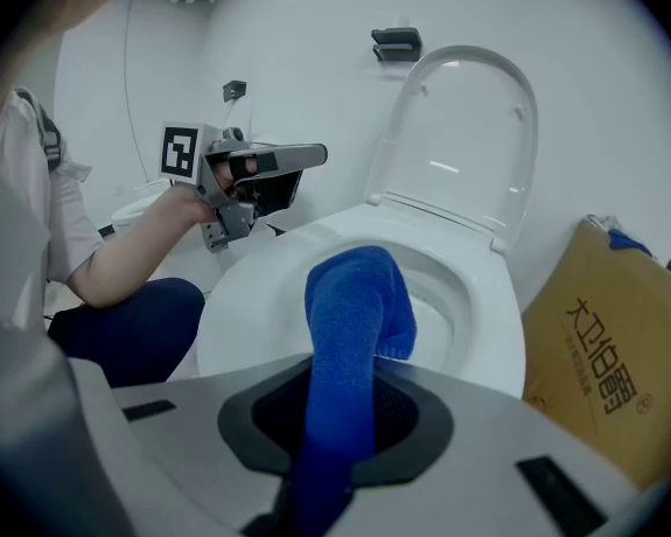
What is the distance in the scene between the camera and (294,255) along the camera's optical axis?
23.0 cm

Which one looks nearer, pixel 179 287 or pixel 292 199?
pixel 292 199

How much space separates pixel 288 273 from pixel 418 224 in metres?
0.331

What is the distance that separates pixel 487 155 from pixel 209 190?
557 mm

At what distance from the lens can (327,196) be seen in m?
0.837

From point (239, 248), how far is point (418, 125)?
2.753 feet

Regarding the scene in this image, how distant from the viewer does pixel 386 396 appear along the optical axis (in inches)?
2.70

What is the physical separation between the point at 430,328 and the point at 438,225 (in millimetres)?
242

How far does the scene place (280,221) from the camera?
1100mm

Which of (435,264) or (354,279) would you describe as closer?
(354,279)

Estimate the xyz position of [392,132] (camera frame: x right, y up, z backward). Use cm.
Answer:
(15.4, 36.8, -39.4)

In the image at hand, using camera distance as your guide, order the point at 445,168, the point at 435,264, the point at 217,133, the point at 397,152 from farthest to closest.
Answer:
the point at 397,152 > the point at 445,168 > the point at 435,264 > the point at 217,133

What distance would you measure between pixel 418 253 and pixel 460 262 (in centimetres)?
8.3

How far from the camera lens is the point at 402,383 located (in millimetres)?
68

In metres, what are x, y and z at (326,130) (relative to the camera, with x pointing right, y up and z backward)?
(-0.045, 0.649, -0.701)

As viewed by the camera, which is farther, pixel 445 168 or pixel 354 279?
pixel 445 168

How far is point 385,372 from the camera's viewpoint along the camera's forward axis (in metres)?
0.077

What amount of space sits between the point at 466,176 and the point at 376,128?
0.439m

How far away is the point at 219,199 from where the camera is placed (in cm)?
16.2

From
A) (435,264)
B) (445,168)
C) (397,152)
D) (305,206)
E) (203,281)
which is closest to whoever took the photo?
(435,264)

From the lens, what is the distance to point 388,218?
0.397 metres

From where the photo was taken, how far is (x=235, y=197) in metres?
0.187

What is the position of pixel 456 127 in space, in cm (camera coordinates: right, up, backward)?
(30.7, 35.8, -32.1)
